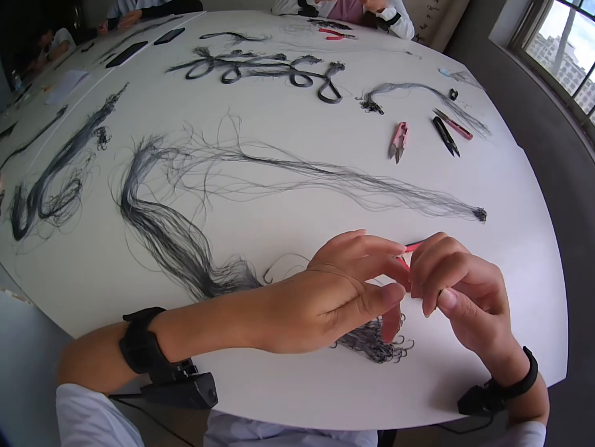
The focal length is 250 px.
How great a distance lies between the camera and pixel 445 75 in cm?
58.1

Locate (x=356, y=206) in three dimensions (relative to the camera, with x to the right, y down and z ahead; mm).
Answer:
(70, -20, 288)

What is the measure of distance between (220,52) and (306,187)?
485mm

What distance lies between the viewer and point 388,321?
0.168 meters

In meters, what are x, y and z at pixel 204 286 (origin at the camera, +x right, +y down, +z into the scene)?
(-0.095, 0.062, 0.231)

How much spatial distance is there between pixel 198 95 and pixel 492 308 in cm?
49.4

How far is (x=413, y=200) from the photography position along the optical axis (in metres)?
0.302

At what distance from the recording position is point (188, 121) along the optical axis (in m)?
0.337

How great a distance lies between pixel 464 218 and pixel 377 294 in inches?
10.29

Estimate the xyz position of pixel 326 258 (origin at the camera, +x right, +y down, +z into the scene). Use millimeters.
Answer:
(23, 27, 190)

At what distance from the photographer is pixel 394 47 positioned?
627 millimetres

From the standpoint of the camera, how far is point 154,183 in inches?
11.04

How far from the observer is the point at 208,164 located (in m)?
0.298

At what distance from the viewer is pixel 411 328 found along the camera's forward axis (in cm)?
22.7

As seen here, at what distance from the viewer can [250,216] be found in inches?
10.65

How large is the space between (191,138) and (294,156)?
15.6cm

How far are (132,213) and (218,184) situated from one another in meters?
0.120

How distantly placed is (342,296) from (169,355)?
13.0 centimetres
